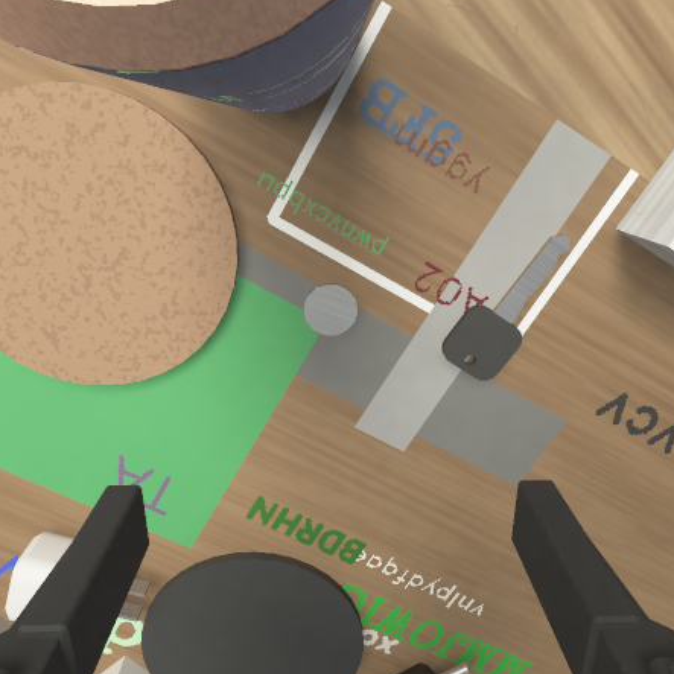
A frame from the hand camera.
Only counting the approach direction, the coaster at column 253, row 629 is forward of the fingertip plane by 0.10 metres.
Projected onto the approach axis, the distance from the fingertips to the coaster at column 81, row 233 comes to 0.10 metres.
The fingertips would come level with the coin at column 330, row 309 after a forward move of 0.10 metres.
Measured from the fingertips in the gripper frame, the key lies 0.06 metres right, 0.00 metres up and 0.10 metres forward.
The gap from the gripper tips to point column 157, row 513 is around 0.14 metres.
